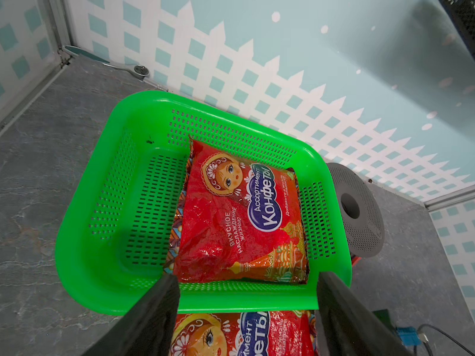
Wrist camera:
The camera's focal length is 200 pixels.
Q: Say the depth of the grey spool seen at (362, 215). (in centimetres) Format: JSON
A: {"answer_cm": 42.9}
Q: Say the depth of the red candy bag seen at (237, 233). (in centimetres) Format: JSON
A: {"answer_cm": 30.3}
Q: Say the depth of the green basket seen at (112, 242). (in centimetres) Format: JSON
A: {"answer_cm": 26.2}
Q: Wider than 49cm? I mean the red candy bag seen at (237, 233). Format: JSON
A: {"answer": false}
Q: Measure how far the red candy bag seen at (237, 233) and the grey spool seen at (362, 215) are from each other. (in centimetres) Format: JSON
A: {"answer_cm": 29.2}
